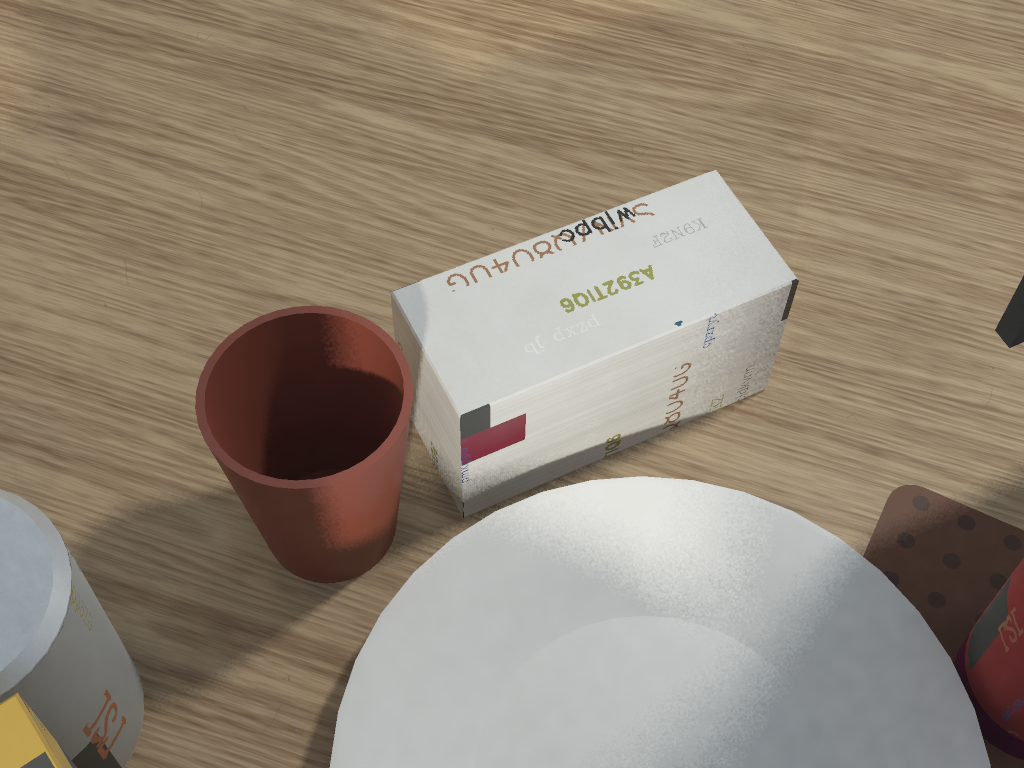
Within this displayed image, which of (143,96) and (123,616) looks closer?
(123,616)

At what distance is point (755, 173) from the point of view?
24.90 inches

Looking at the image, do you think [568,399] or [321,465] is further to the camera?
[321,465]

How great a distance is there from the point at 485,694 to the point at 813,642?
11.8cm

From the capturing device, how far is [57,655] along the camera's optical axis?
39.9 cm

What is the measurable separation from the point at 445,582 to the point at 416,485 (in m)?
0.057

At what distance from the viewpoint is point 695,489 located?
515mm

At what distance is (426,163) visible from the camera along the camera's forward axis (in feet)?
2.077

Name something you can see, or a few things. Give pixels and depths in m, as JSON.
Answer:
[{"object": "cup", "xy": [308, 427], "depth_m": 0.520}]

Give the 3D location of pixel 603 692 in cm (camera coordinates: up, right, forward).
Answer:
(-10.9, 3.2, 49.4)

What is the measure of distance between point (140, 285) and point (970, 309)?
35.2 centimetres

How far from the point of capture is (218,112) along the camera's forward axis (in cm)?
64.8

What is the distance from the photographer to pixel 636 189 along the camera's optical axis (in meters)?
0.626

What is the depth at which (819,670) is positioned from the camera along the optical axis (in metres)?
0.495

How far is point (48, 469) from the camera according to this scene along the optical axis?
0.545m

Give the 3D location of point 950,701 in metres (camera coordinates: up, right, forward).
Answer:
(-0.108, 0.149, 0.474)

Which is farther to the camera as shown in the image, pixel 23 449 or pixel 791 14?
pixel 791 14

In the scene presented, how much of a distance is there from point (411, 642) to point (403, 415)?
0.286 ft
